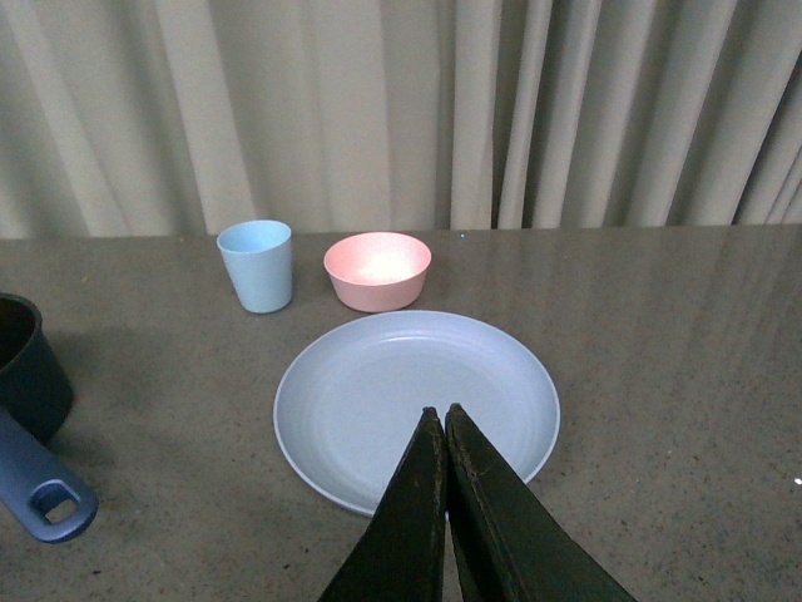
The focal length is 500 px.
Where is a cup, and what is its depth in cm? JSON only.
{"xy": [260, 272], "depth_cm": 50.1}
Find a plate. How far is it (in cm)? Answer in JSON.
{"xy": [352, 398], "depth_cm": 41.7}
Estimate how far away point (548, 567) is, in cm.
6.0
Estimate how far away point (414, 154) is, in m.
0.66
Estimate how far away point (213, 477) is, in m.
0.36
